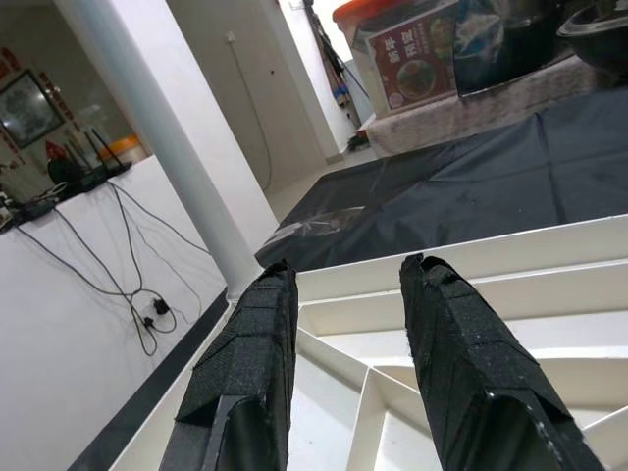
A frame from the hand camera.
Of the point at (382, 412) and the point at (285, 255), the camera is farther from the point at (285, 255).
The estimated depth of the point at (566, 236) from the camera is 23 centimetres.
The point at (273, 297) is at a depth of 8 centimetres.
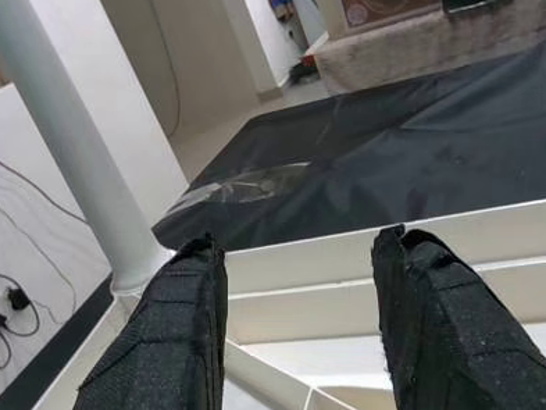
Of the point at (335, 199) and the point at (129, 205), the camera is farther from the point at (335, 199).
The estimated depth of the point at (409, 179) from the camera is 46 centimetres.
The point at (281, 291) is at a depth of 32 centimetres.
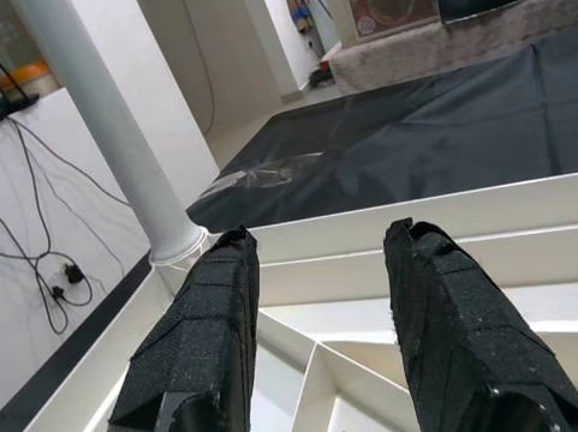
Of the point at (79, 336) and the point at (190, 309), the camera is farther from the point at (79, 336).
The estimated depth of the point at (171, 388) from the camera is 6 centimetres.
The point at (493, 73) is at a depth of 58 centimetres.
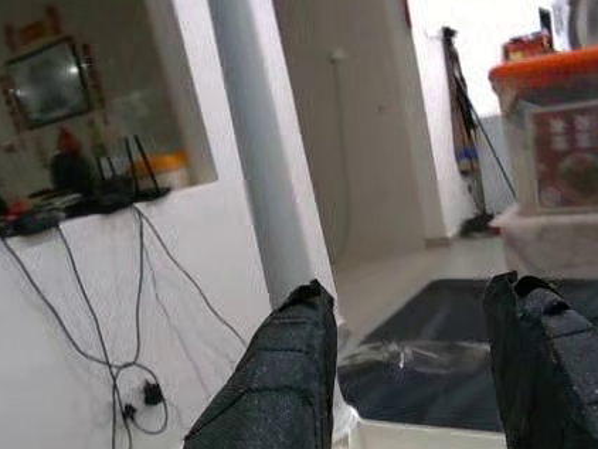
Of the point at (506, 390) and the point at (347, 432), the camera is farther from the point at (347, 432).
The estimated depth of the point at (576, 421) from the camera is 6 centimetres.
The point at (549, 268) is at a depth of 103 centimetres.
